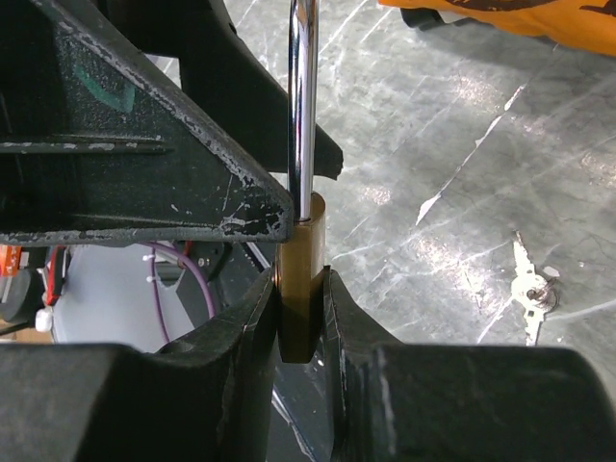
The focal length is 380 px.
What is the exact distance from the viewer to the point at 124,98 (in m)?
0.09

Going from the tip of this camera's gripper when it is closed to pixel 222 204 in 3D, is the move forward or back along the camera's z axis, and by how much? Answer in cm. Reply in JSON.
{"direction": "back", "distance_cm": 5.2}

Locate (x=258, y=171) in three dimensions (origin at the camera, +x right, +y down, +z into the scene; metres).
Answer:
(-0.014, -0.014, 0.096)

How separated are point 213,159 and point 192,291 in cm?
39.0

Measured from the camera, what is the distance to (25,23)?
0.09 meters

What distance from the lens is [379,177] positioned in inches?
11.72

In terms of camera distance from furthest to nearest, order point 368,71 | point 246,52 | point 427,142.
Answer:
point 368,71, point 427,142, point 246,52

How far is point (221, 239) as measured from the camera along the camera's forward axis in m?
0.10

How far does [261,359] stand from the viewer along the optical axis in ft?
0.26

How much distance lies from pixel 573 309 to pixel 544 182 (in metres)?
0.07

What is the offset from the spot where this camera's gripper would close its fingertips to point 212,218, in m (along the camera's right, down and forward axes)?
(-0.022, -0.021, -0.050)

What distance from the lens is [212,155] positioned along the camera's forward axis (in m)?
0.09

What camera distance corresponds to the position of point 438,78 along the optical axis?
0.27 m

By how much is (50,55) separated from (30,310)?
1750 mm

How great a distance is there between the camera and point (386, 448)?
0.03 m

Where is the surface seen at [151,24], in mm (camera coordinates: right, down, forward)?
(-67, -84, 154)

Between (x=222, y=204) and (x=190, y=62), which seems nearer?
(x=222, y=204)

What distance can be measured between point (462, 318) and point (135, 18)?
24.0 cm

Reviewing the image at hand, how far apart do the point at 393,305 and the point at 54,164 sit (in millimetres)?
234

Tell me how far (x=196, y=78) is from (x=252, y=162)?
9.6cm

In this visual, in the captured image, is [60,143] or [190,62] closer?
[60,143]

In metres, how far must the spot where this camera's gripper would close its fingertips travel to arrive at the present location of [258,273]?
0.24

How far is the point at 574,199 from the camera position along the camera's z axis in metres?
0.21

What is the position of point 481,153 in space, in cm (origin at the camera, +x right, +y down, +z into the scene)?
(10.9, -5.0, 24.7)

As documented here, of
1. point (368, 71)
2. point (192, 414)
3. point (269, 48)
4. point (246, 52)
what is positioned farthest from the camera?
point (269, 48)

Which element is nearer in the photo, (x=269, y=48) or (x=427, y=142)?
(x=427, y=142)

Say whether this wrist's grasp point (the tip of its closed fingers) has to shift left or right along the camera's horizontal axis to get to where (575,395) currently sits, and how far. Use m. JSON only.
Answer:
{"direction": "right", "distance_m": 0.027}
